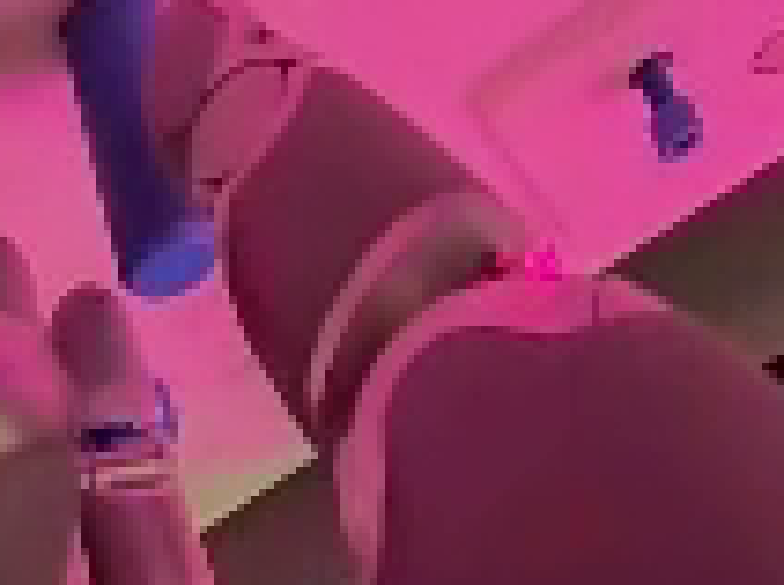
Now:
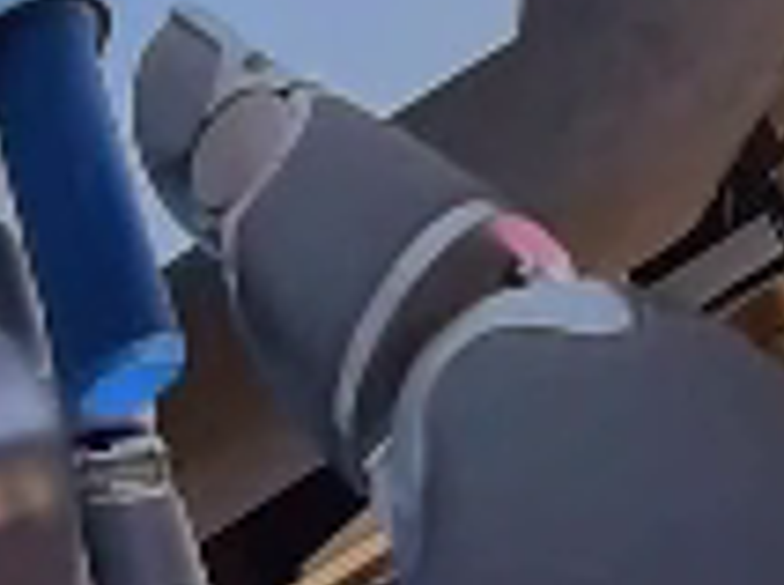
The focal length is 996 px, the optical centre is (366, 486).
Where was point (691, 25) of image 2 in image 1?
out of view
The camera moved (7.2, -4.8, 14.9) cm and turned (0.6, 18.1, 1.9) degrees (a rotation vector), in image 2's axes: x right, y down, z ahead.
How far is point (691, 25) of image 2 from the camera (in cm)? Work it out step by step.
Same point in image 1: out of view, so can't triangulate
Depth ≈ 28.5 cm
